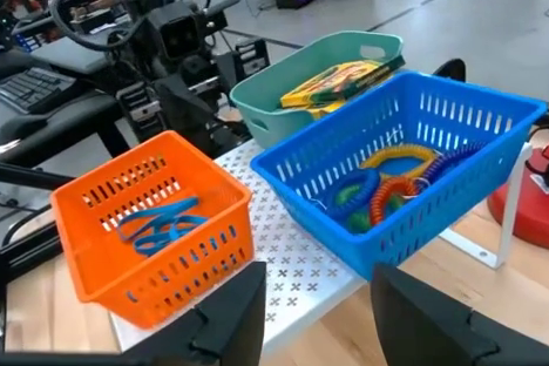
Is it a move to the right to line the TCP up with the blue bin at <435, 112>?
Yes
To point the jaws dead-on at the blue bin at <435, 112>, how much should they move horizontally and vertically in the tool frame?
Right 10.5 cm, then up 2.5 cm
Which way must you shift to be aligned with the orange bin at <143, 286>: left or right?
Left
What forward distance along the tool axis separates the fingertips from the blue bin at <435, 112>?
About 20.0 cm
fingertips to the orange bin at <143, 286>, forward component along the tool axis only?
About 9.5 cm
